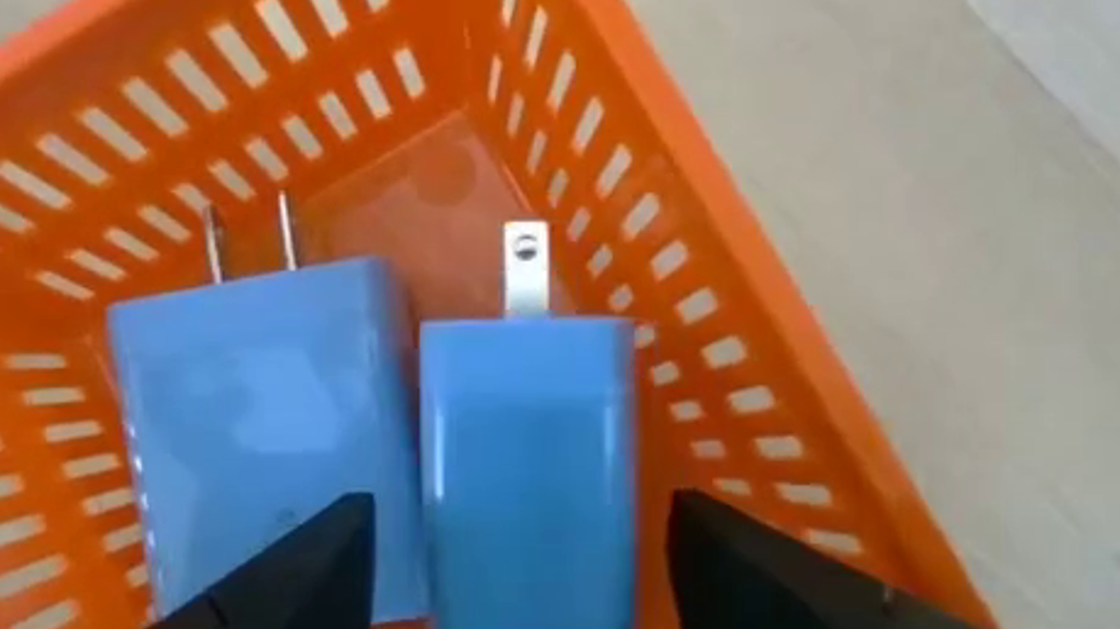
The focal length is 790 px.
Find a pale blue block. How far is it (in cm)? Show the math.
Position in the image: (525, 376)
Endpoints: (428, 537), (633, 537)
Apparent size = 633 − 428 = 205 px
True size ≈ 2.4 cm
Depth = focal length × true size ÷ apparent size = 790 × 2.4 ÷ 205 = 9.2 cm
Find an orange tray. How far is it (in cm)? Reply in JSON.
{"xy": [440, 93], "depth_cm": 13.8}
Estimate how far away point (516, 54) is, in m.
0.110
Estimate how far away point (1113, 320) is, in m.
0.136
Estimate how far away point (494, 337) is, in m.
0.094
